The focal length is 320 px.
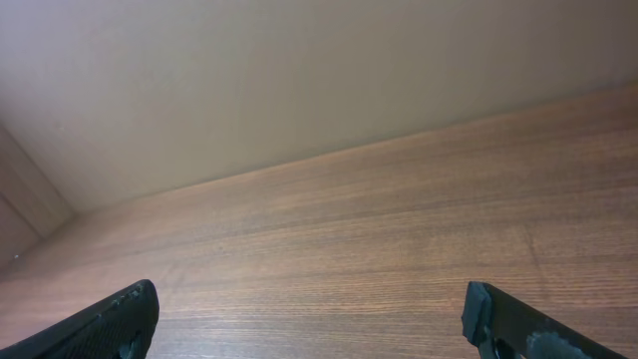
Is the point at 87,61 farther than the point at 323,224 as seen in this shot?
Yes

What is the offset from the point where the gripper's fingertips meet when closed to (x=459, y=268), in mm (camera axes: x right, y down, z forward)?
(138, 52, 215)

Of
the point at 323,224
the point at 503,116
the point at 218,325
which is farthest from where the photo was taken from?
the point at 503,116

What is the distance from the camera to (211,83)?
64.6 cm

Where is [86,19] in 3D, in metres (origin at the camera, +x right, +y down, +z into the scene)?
(-0.452, -0.313, 0.630)

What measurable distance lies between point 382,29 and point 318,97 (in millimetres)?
162

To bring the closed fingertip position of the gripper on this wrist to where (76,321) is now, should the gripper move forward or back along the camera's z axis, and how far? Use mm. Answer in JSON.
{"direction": "back", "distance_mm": 29}

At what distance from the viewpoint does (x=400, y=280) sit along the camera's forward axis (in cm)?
32.3

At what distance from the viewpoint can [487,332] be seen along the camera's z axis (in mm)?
84

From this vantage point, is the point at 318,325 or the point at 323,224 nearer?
the point at 318,325

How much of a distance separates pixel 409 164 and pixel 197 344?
377 millimetres

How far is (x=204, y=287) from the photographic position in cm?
43.1

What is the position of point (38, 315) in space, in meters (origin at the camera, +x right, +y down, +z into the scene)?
(-0.456, 0.225, 0.527)

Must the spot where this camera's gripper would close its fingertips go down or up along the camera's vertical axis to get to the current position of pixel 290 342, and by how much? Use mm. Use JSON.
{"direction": "down", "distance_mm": 122}

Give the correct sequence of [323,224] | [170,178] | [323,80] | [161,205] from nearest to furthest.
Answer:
[323,224] < [323,80] < [161,205] < [170,178]

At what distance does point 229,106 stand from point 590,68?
623 millimetres

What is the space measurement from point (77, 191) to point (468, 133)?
3.351 ft

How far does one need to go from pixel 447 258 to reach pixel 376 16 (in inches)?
15.48

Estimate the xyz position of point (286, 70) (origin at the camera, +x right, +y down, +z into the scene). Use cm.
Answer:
(-5.4, -20.0, 59.8)

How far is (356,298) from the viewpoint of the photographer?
0.33 m

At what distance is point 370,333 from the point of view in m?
0.29

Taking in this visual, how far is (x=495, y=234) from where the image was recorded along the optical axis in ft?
1.08

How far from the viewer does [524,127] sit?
47.5cm

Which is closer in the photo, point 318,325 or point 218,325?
point 318,325

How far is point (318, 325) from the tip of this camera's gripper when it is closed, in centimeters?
24.4

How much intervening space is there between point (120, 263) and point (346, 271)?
447 mm

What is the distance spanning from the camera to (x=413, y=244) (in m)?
0.36
